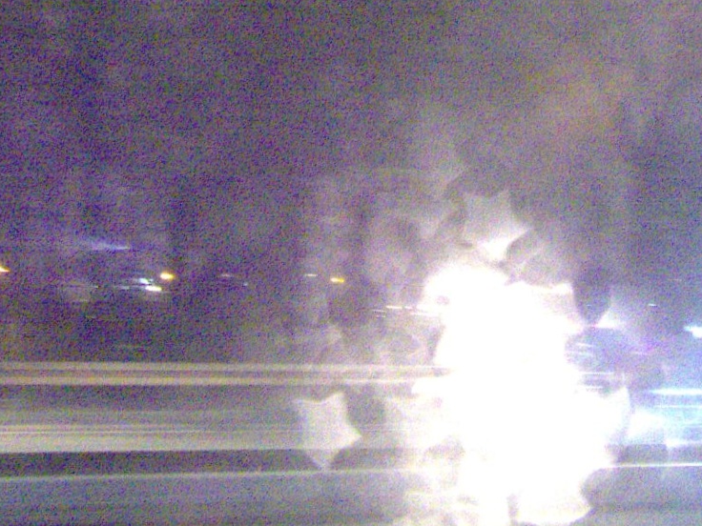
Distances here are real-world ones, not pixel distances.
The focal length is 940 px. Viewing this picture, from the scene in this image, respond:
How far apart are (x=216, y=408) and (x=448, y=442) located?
3982 millimetres

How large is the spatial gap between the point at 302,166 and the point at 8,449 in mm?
15372

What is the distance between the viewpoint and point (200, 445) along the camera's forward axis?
997 cm

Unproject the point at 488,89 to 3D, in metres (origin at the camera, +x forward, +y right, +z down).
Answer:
(16.11, 2.39, -2.87)

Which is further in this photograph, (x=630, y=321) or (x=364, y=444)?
(x=630, y=321)

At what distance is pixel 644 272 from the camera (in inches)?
1390

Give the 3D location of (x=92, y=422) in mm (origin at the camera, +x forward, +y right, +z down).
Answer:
(12094, -3240, 1947)

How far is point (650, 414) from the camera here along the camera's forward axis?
1084cm

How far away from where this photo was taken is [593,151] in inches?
738

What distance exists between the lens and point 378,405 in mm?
13784

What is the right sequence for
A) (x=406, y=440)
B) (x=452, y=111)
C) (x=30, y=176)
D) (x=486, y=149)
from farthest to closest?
(x=30, y=176)
(x=486, y=149)
(x=452, y=111)
(x=406, y=440)

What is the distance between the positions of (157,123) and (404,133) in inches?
194

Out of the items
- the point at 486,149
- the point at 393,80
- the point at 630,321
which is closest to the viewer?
the point at 393,80

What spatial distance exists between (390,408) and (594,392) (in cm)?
374

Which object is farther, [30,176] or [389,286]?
[389,286]

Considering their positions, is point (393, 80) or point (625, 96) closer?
point (393, 80)

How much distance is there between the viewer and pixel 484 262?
60.1 ft

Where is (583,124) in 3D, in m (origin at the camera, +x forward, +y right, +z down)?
(16.62, 4.17, -2.39)

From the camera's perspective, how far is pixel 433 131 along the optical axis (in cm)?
1851

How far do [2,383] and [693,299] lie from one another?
32.5m

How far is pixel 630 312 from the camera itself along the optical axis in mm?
39551

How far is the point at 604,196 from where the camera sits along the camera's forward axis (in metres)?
18.8

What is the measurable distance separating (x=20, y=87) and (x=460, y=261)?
34.9ft
